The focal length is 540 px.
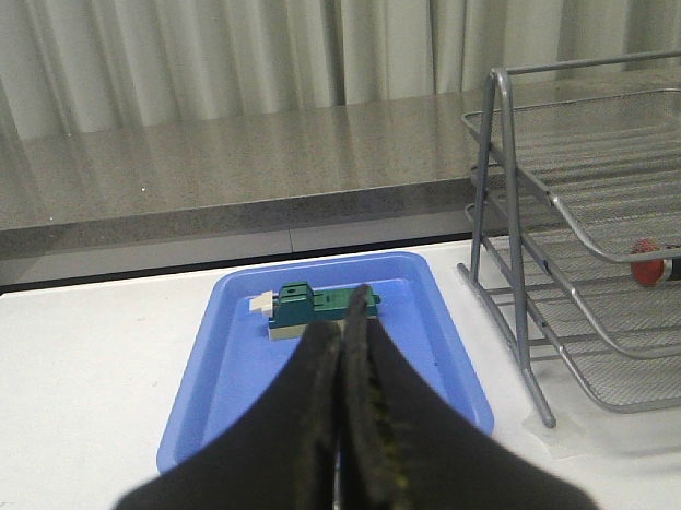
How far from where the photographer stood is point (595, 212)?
1.489 feet

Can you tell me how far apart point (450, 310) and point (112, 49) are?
95.5cm

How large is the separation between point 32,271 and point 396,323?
51.6cm

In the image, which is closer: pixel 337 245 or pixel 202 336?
pixel 202 336

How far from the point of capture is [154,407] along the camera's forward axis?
0.515 meters

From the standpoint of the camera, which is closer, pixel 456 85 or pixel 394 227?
pixel 394 227

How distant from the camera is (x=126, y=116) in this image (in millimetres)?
1214

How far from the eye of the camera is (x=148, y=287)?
0.723m

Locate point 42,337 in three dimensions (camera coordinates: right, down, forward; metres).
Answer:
(-0.348, 0.096, 0.640)

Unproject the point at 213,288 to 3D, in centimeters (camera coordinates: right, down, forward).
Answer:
(-15.1, 4.0, 64.4)

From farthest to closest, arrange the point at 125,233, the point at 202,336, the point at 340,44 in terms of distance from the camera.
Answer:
the point at 340,44 → the point at 125,233 → the point at 202,336

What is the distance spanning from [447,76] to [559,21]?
252mm

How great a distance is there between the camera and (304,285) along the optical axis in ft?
1.936

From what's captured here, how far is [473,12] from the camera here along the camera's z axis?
3.612 ft

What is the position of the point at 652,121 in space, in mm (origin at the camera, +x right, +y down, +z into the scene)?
(359, -154, 620)

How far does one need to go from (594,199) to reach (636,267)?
0.065 metres

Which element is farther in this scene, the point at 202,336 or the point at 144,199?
the point at 144,199

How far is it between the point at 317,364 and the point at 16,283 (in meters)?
0.807

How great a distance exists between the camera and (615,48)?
1159 millimetres

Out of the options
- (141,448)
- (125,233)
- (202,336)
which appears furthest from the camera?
(125,233)

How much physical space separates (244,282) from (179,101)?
2.255ft

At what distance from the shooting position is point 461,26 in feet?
3.647

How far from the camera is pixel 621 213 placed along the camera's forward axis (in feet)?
1.495
